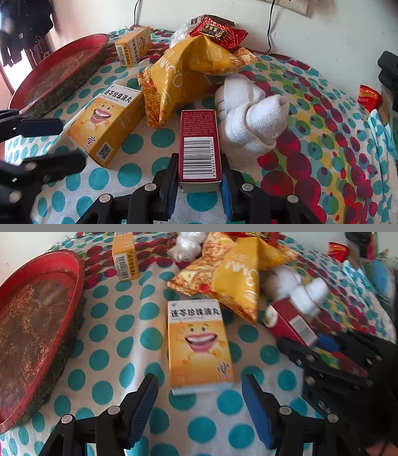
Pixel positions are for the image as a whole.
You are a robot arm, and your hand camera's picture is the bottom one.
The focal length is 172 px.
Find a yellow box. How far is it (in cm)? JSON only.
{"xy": [198, 344], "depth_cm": 14.2}
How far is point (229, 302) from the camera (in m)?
0.173
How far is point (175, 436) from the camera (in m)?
0.125
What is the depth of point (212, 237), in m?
0.198
